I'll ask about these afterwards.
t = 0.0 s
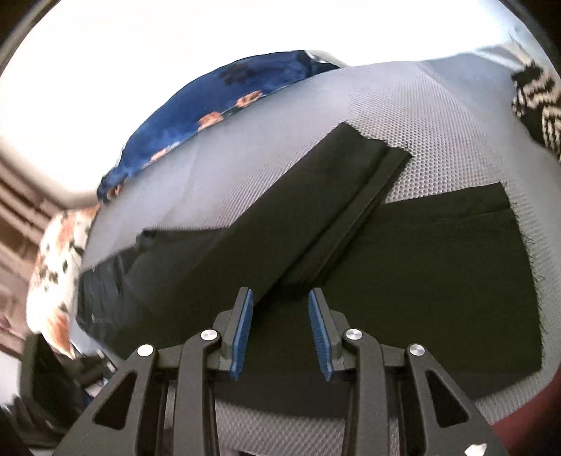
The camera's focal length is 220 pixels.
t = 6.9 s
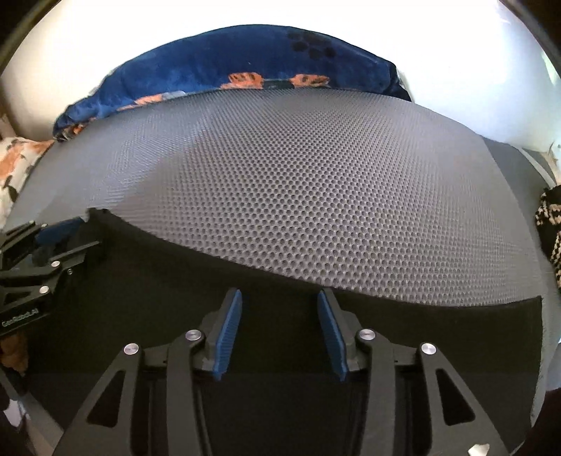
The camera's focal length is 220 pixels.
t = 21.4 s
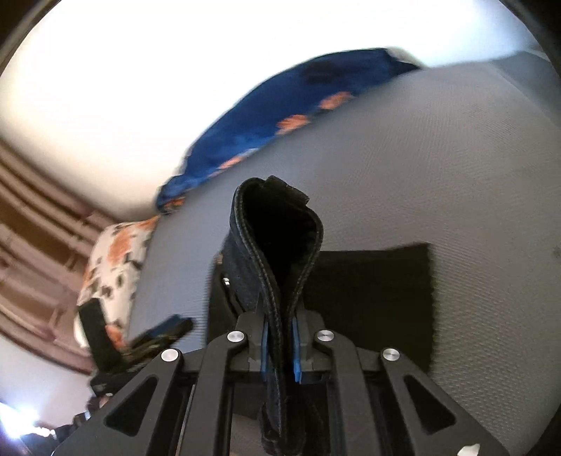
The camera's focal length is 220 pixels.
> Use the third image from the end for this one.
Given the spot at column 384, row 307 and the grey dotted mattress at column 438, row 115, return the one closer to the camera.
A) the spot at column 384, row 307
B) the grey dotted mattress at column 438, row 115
A
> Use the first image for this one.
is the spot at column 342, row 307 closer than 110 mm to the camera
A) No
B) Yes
A
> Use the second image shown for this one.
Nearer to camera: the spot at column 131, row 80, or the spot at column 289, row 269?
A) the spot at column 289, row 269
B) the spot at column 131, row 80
A
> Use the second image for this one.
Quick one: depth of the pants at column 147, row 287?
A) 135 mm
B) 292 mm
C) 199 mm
A
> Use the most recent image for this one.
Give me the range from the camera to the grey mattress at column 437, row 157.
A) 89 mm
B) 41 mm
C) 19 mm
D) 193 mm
D
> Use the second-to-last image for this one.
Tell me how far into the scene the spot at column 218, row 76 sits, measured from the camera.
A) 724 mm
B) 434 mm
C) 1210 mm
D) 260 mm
D
